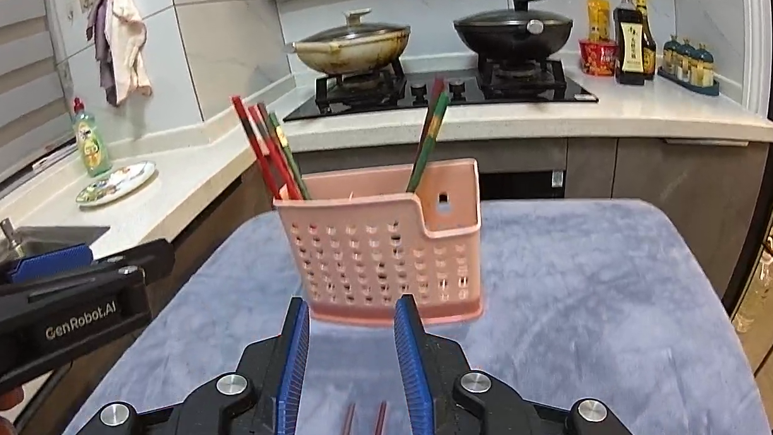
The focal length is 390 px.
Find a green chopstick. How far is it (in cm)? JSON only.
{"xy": [443, 98], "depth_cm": 31.5}
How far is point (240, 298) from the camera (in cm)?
47.6
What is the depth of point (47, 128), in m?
0.89
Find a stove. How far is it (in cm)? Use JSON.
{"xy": [496, 81], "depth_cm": 91.3}
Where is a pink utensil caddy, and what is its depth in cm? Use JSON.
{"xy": [370, 243], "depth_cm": 34.7}
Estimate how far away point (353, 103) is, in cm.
97.2
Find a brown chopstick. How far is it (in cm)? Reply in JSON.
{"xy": [346, 429], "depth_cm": 29.0}
